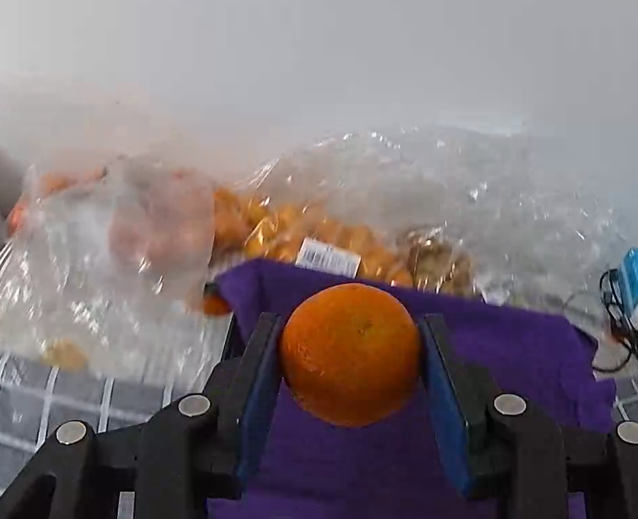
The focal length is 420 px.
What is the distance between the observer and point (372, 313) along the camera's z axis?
10.6cm

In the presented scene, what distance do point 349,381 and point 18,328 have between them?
27.4 centimetres

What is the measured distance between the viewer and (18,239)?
0.878 ft

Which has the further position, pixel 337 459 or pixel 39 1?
pixel 39 1

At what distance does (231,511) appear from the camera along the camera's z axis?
0.201m

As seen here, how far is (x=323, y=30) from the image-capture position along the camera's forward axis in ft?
1.164

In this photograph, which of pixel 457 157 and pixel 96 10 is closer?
pixel 96 10

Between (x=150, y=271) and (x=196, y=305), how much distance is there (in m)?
0.046

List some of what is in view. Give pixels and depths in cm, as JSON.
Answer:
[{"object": "orange", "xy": [350, 354], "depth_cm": 10.0}, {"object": "purple cloth", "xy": [521, 346], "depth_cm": 38.1}]

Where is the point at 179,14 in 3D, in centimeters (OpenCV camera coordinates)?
(-13.9, -22.8, 33.6)

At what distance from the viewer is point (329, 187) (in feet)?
1.337

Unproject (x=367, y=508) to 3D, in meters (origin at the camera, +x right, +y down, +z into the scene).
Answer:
(0.025, 0.147, 0.214)

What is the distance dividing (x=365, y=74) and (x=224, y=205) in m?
0.191

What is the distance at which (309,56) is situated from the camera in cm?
37.1

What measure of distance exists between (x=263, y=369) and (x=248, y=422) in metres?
0.017

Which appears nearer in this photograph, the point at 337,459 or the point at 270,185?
the point at 337,459

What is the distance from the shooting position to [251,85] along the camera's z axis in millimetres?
388

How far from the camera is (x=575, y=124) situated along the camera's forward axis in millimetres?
418
